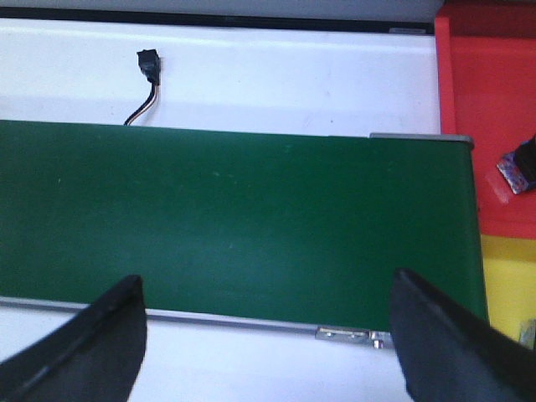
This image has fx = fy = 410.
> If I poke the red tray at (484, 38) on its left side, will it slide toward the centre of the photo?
no
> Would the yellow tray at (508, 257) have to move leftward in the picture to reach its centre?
yes
